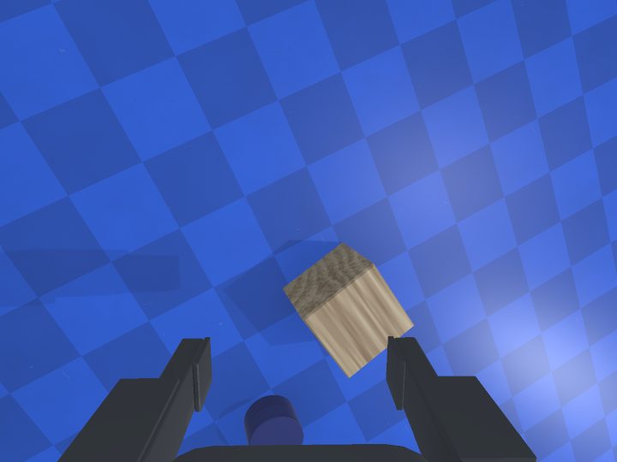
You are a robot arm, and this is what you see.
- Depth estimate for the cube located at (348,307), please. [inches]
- Around 9.3 inches.
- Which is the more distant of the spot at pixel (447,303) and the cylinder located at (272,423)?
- The spot at pixel (447,303) sits farther back.
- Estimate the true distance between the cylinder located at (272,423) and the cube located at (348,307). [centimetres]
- Roughly 9.9 centimetres.
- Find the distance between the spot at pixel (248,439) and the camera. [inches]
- Roughly 10.6 inches.
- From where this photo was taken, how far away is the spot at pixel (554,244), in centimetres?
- That's 33.6 centimetres.
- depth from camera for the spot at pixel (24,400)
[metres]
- Approximately 0.246 metres.
